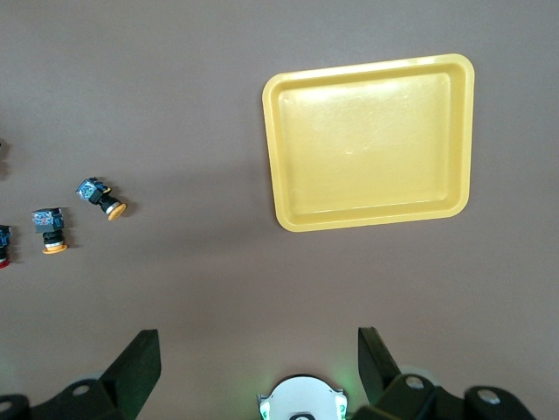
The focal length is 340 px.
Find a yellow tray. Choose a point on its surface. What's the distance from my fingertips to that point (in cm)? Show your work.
Where the fingertips would meet: pixel (259, 334), depth ≈ 16.4 cm
Yellow tray: pixel (369, 140), depth ≈ 57.6 cm
Forward = object depth - fingertip depth = 57.6 - 16.4 = 41.2 cm
Right of the fingertips ≈ 16.2 cm
Down from the fingertips ≈ -18.1 cm
Distance = sqrt(forward^2 + right^2 + down^2) = sqrt(41.2^2 + 16.2^2 + (-18.1)^2) = 47.8 cm
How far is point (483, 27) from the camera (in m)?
0.524
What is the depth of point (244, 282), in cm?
65.6
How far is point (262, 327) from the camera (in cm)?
68.3
